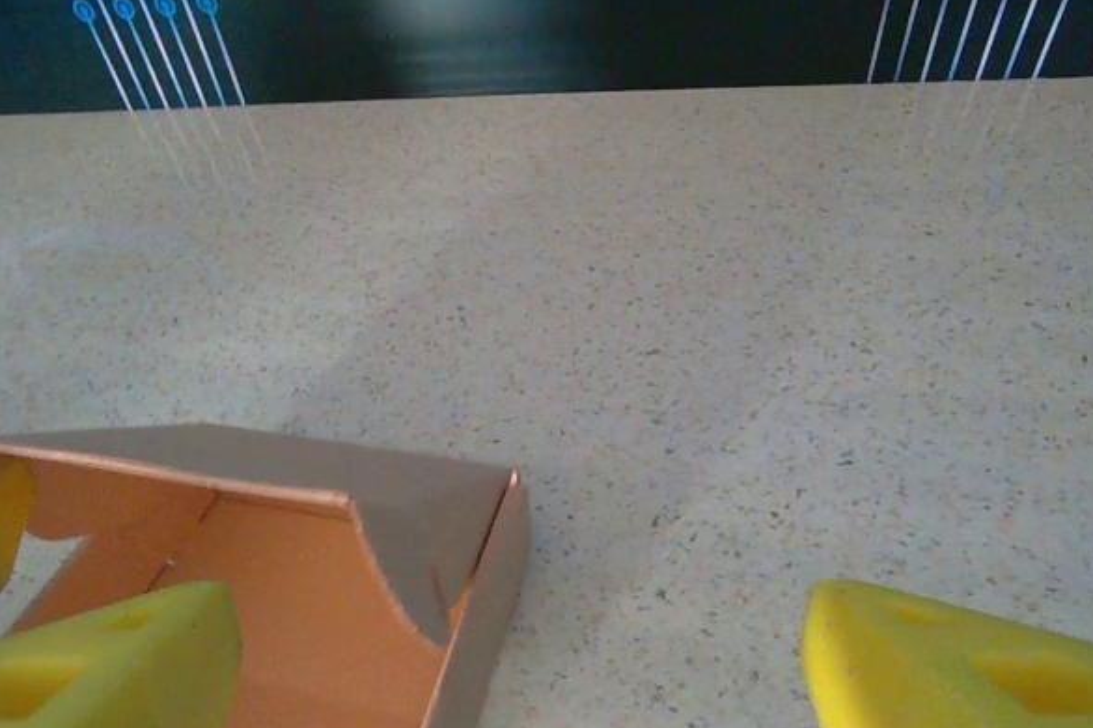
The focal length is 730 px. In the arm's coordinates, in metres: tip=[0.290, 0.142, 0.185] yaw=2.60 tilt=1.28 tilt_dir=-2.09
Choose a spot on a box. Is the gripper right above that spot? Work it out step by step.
Box: pixel (282, 583)
Going straight down, the gripper lands: below the image
Offset right in the image ≈ -0.112 m
Offset up in the image ≈ 0.107 m
Image right, in the arm's axes = (cos(yaw), sin(yaw)) = (cos(2.60), sin(2.60)) = (-0.857, 0.516)
Image up, in the arm's axes = (-sin(yaw), cos(yaw)) = (-0.516, -0.857)
Move = offset right * image right + offset up * image up = -0.112 * (-0.857, 0.516) + 0.107 * (-0.516, -0.857) = (0.041, -0.149) m
New position = tip + move = (0.290, 0.142) + (0.041, -0.149) = (0.331, -0.007) m
Distance to move = sqrt(0.041^2 + (-0.149)^2) = 0.155 m
Lined up (within 0.02 m)? 0.155 >= 0.02, so no
